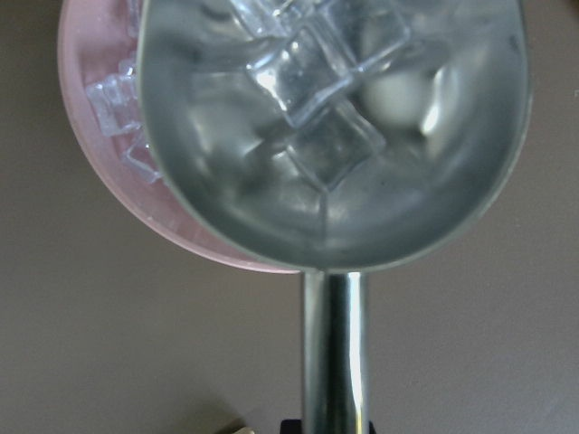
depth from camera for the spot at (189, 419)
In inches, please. Somewhere near 10.1 in.
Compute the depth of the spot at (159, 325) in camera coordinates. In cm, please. That's 26.2 cm.
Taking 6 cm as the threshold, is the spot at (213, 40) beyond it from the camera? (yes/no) Yes
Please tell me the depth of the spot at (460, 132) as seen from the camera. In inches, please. About 5.0 in from the camera.
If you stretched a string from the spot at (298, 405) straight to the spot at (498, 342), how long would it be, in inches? 5.3 in
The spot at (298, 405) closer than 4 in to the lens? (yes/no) No
